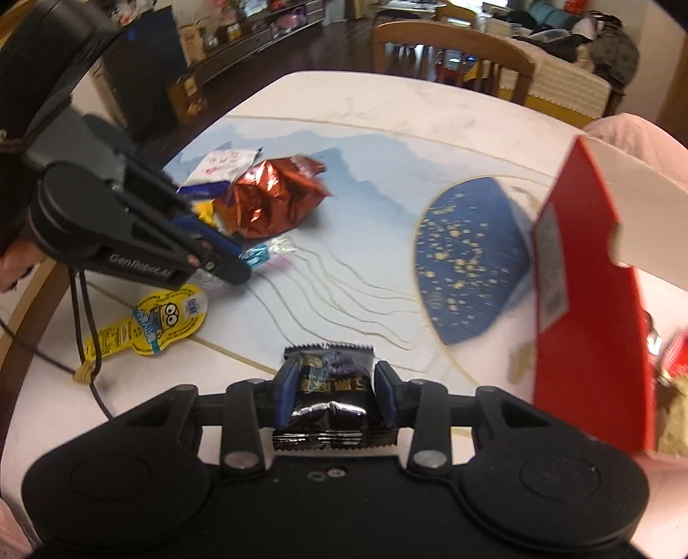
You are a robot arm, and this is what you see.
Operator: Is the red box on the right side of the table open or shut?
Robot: It is open.
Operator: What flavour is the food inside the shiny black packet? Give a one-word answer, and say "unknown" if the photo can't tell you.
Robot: Unknown
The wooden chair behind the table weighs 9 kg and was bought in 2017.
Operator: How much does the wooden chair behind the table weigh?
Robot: The wooden chair weighs 9 kg.
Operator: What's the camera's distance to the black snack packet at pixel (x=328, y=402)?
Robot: 4.8 inches
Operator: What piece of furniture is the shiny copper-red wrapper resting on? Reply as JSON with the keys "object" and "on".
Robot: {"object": "shiny copper-red wrapper", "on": "table"}
